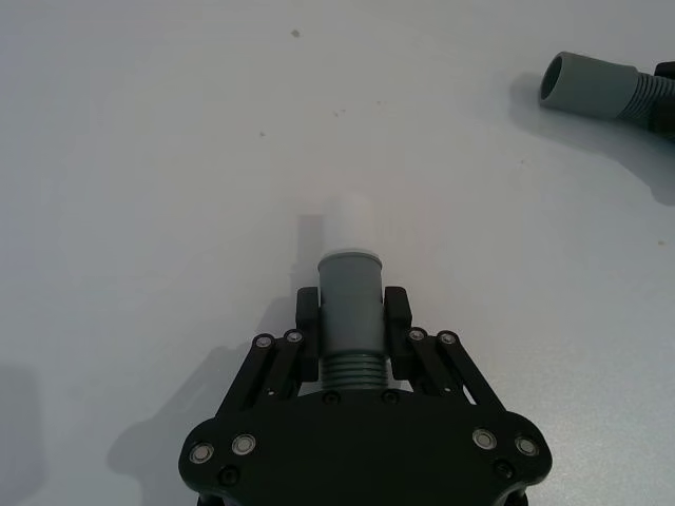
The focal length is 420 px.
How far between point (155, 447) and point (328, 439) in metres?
0.077

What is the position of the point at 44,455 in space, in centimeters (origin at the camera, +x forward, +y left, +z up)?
(13.6, 9.7, -6.7)

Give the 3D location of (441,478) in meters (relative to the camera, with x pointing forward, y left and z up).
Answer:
(0.093, -0.024, -0.050)

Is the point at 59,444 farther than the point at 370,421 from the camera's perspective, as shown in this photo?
Yes

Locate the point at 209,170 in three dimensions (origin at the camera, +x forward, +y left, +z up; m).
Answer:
(0.198, 0.061, 0.040)

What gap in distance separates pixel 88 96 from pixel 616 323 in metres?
0.286

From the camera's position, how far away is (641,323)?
207mm

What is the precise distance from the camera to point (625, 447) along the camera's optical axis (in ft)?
0.581

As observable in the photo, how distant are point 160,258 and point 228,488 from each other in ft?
0.361

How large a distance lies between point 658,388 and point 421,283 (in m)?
0.122

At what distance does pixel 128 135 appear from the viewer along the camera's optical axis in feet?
0.647

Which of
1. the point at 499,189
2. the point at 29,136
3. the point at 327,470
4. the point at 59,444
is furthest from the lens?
the point at 499,189

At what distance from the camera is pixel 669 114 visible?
244mm

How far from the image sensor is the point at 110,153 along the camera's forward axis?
191 millimetres

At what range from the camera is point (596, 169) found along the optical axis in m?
0.255

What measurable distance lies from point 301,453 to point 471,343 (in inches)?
4.49

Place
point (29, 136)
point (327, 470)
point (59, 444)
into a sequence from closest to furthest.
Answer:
1. point (327, 470)
2. point (59, 444)
3. point (29, 136)

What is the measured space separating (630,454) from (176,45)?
300 millimetres

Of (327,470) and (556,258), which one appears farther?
(556,258)

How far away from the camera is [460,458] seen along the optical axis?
9.8cm

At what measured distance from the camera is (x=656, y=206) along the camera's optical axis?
24.7cm

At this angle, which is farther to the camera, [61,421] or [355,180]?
[355,180]

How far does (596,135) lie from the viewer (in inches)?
10.65
